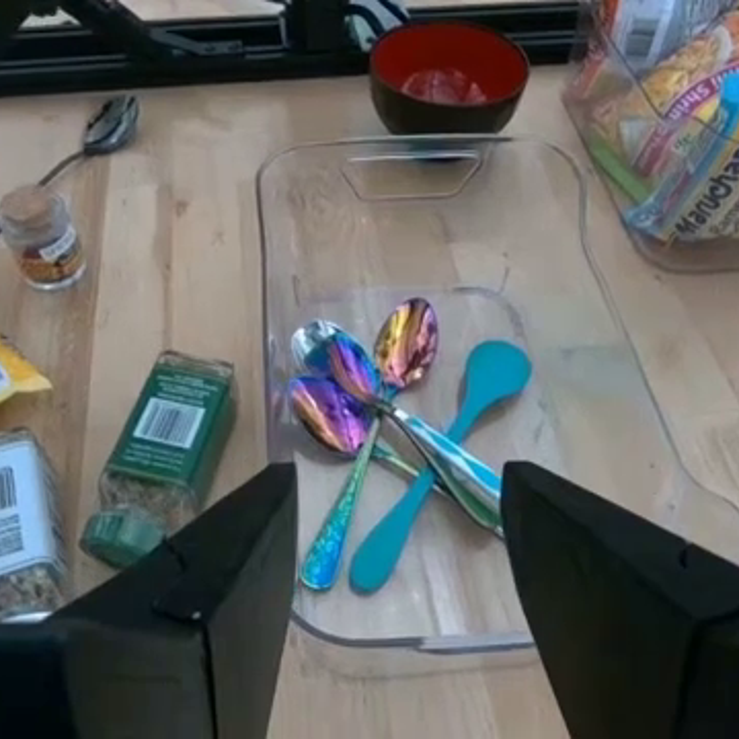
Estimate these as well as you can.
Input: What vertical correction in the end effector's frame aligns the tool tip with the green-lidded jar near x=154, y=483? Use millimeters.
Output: 98 down
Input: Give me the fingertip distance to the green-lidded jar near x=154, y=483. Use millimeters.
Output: 217
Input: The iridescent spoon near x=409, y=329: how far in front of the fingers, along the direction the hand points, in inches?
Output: 10.7
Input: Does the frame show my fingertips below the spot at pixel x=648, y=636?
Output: no
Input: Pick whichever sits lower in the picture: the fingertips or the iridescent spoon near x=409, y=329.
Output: the fingertips
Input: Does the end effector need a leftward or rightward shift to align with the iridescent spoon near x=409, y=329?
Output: right
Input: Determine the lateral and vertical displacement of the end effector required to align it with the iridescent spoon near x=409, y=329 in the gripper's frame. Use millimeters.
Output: 32 right and 55 down
